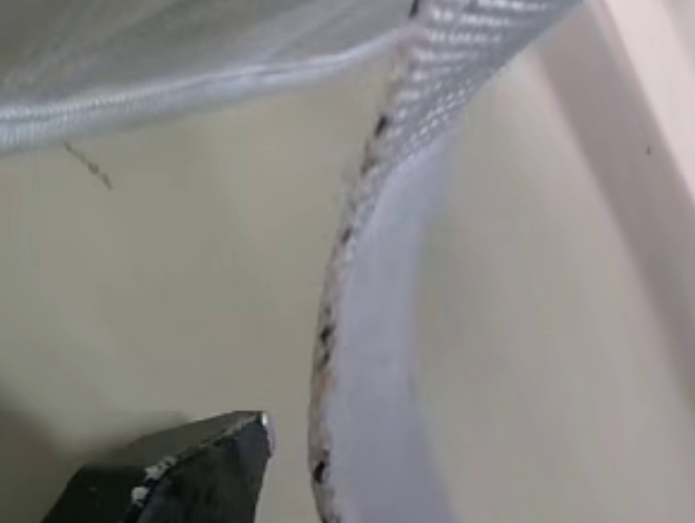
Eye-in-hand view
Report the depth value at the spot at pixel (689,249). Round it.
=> About 11 inches.
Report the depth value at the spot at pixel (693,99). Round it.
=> About 13 inches.
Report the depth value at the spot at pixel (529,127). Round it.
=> About 8 inches.
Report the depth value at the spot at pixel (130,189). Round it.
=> About 4 inches.
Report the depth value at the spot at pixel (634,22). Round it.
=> About 12 inches.
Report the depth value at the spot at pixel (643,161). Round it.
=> About 11 inches.
